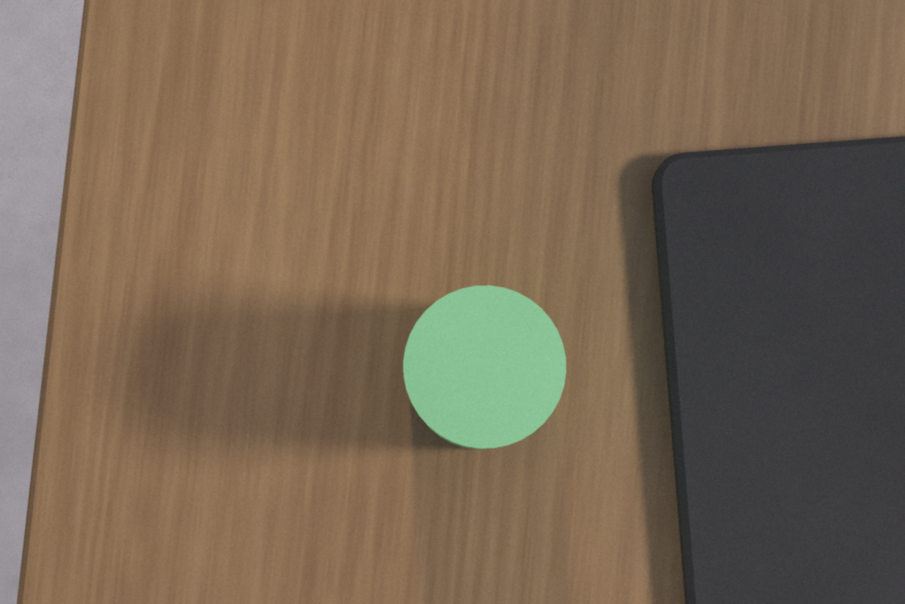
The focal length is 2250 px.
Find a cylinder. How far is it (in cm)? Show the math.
Pixel: (484, 367)
Endpoints: (468, 287), (500, 446)
Apparent size = sqrt((500 - 468)^2 + (446 - 287)^2) = 162 px
True size: about 4.0 cm
Depth = focal length * true size / apparent size = 2250 * 4.0 / 162 = 55.6 cm
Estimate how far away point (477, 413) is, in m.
0.554
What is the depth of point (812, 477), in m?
0.616
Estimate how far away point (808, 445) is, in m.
0.617
